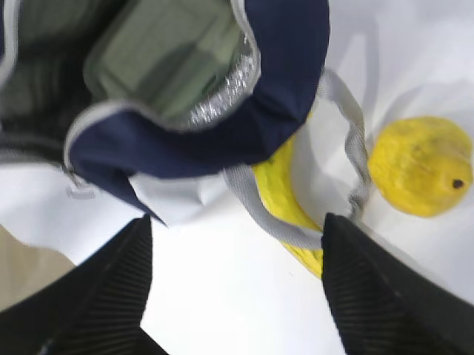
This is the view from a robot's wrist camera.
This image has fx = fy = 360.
- The grey handle strap at (333, 90): how do the jaws need to move on all three axes to get there, in meters?
= 0.088 right, then 0.002 up, then 0.206 forward
